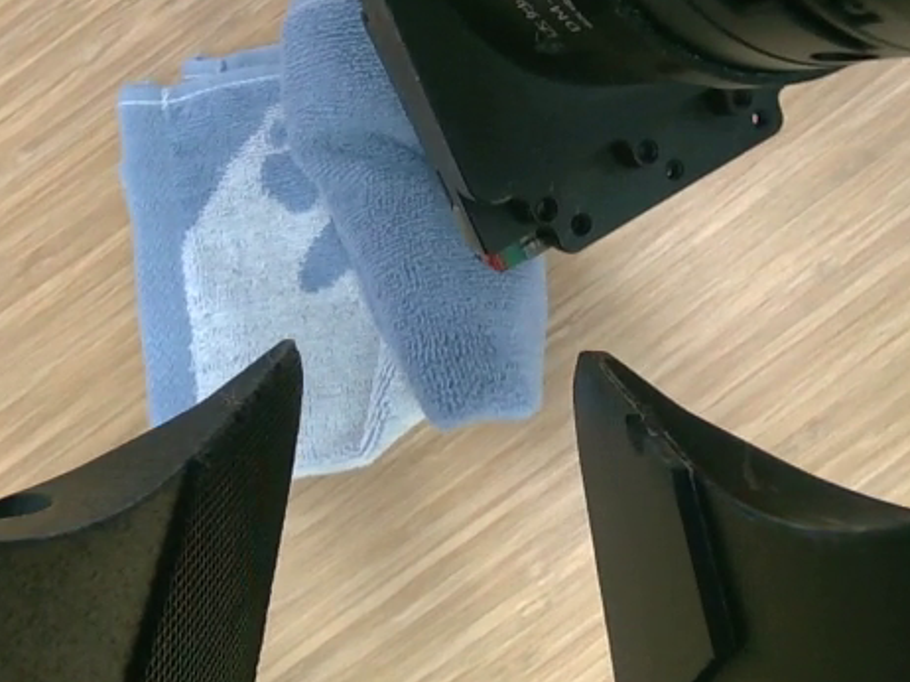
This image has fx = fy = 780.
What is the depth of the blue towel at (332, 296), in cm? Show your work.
Actual size ≈ 14.0 cm
Opposite edges: (259, 50), (380, 454)
Apparent size = √((380 − 259)² + (454 − 50)²) = 422 px
Distance from the camera = focal length × actual size / apparent size = 780 × 14.0 / 422 = 25.9 cm
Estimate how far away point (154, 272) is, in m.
0.253
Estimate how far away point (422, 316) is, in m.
0.213
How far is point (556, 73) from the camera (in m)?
0.107
